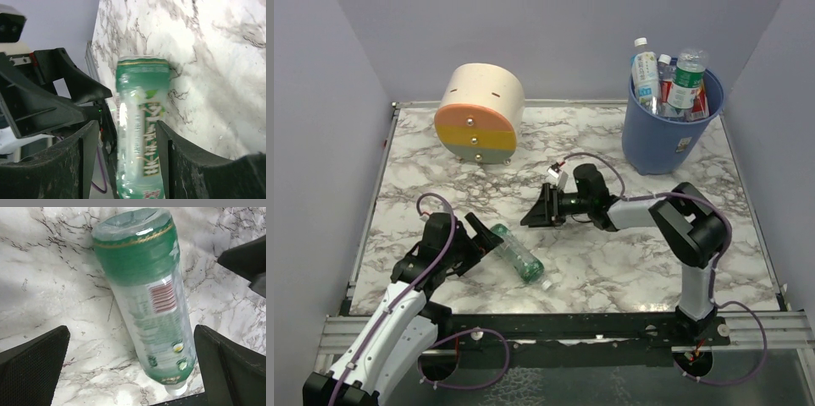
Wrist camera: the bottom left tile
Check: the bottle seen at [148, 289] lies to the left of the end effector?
no

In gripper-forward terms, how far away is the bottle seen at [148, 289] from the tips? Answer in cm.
3.1 centimeters

